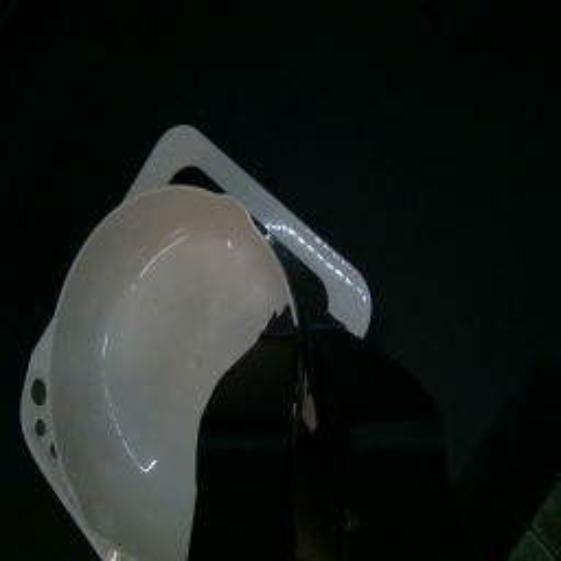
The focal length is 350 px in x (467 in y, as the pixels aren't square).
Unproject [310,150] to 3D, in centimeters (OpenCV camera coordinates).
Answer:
(1.5, -5.3, 19.0)

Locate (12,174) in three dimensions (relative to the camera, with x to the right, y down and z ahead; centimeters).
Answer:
(-18.4, -5.3, 23.1)

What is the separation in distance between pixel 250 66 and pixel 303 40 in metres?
0.033

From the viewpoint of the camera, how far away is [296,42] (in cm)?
20.0

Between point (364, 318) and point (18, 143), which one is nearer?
point (364, 318)

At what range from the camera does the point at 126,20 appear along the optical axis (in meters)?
0.226

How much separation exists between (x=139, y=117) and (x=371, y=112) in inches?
5.58

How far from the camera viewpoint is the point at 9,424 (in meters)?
0.215

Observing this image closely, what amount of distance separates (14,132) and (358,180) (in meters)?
0.233

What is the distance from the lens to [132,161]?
8.39 inches

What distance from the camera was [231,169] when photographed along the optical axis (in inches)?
7.57

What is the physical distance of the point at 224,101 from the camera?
204 mm

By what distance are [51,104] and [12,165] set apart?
4.1 centimetres

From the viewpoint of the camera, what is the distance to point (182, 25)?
21.6 centimetres

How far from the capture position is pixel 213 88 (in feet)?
0.677
